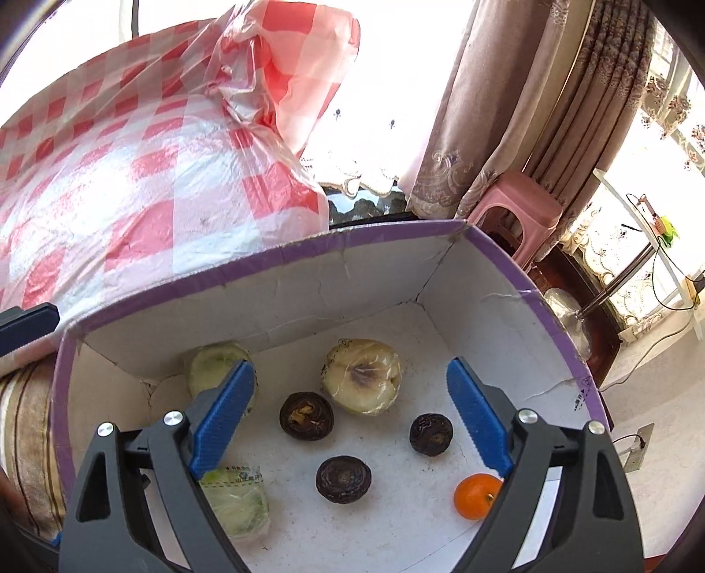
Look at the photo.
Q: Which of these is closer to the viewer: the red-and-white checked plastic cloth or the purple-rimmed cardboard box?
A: the purple-rimmed cardboard box
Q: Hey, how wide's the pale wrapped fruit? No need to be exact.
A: approximately 6 cm
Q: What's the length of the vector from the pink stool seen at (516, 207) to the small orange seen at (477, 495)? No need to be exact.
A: approximately 91 cm
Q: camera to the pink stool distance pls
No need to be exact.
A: approximately 79 cm
